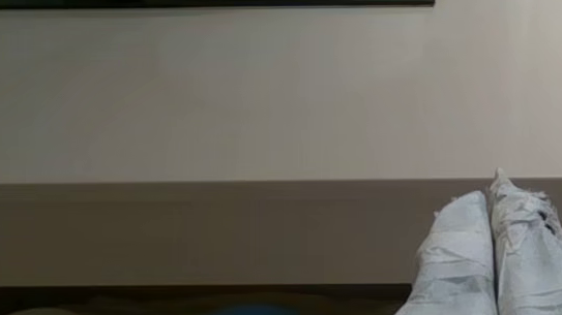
**Tell me how far into the scene the spot at (223, 62) sits, measured from the camera.**
It's 0.539m away.

**The spot at (257, 189) — depth?**
Estimated at 0.403m.

**What's the depth to the spot at (452, 39)?**
Somewhere near 0.528m.

**What's the straight distance from the spot at (234, 292) over to the spot at (525, 153)?**
The distance is about 0.571m.

**Is the spot at (466, 1) in excess of 0.3m from the lens?**
yes

**When you look at this photo, can you tell me which of the two, the spot at (525, 153) or the spot at (337, 53), is positioned farther away from the camera that took it?**
The spot at (337, 53), by depth.

